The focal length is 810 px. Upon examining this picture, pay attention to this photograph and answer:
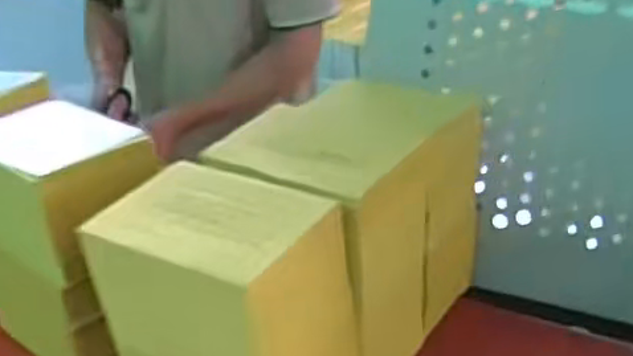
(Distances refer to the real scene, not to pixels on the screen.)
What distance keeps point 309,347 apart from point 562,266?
0.336m

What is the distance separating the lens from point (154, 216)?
61.6cm

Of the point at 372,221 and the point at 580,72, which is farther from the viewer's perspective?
the point at 580,72

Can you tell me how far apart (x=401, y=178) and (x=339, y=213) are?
0.088 meters

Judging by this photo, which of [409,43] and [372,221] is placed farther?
[409,43]

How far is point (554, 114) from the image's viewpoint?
77.9cm

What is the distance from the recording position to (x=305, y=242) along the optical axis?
587mm

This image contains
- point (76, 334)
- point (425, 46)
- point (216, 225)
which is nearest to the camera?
point (216, 225)

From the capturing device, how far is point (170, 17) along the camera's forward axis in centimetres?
127.3

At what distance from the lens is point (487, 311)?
79.5 centimetres

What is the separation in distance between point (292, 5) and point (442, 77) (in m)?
0.498

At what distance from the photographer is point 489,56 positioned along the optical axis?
80.7 centimetres

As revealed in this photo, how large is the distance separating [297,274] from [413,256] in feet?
0.583

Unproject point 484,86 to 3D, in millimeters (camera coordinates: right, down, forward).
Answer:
(170, -93, 815)

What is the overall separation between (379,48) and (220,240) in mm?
341

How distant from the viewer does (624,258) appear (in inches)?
31.13

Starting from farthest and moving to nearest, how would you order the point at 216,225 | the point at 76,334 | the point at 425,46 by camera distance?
the point at 425,46 → the point at 76,334 → the point at 216,225

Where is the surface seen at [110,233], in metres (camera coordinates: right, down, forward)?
(-0.148, 0.041, 0.601)

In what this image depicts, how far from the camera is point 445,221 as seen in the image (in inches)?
30.54

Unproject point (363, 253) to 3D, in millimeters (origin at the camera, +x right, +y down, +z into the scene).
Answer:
(38, 61, 650)

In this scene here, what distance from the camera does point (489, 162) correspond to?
835 millimetres

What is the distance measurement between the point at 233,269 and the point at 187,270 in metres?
0.034

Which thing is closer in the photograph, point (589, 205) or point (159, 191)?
point (159, 191)
